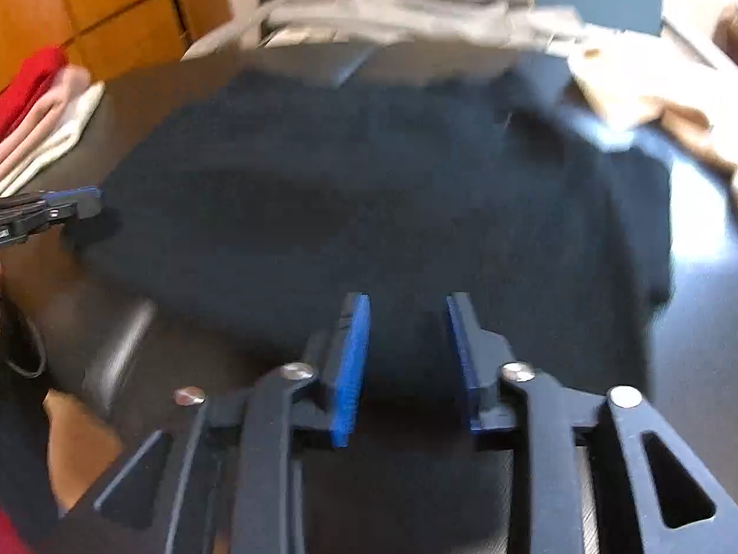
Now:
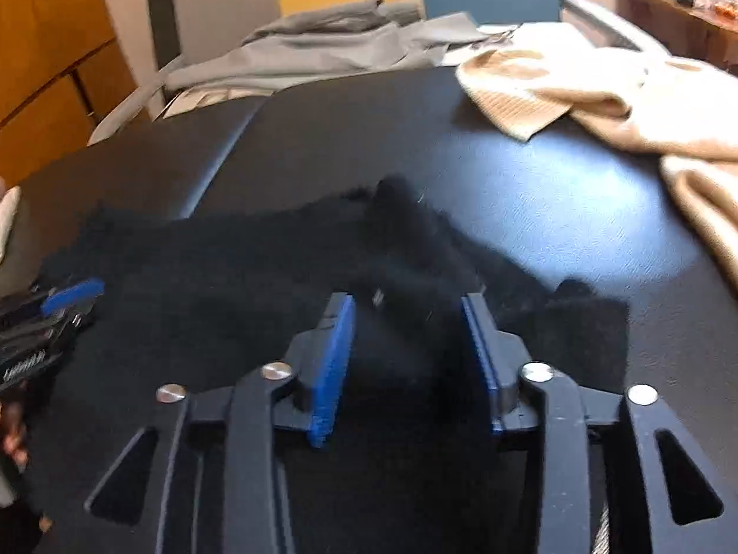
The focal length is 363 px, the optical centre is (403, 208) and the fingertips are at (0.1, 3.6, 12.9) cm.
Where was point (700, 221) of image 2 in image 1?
out of view
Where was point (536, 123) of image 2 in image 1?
[631, 121]
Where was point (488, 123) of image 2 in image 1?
[588, 111]
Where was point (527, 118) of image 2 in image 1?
[625, 114]
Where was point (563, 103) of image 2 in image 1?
[656, 110]
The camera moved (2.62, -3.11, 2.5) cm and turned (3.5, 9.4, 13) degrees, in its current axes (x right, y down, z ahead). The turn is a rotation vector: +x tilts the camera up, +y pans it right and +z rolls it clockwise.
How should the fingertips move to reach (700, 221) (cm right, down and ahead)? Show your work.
In image 1: out of view, so can't triangulate
Estimated depth ≈ 18.7 cm
Right of the camera ≈ 20.5 cm
Down from the camera ≈ 0.9 cm
Offset = (right, down, depth) - fingertips = (20.5, 0.9, 18.7) - (0.1, 3.6, 12.9) = (20.4, -2.7, 5.8) cm
If I closed now, would that point be between the fingertips? no
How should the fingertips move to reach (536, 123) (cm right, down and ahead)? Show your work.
In image 1: (631, 121)
Lens distortion: too large to triangulate
Estimated depth ≈ 30.3 cm
Right of the camera ≈ 11.9 cm
Down from the camera ≈ -7.6 cm
Offset = (right, down, depth) - fingertips = (11.9, -7.6, 30.3) - (0.1, 3.6, 12.9) = (11.8, -11.2, 17.4) cm
If I closed now, would that point be between the fingertips? no
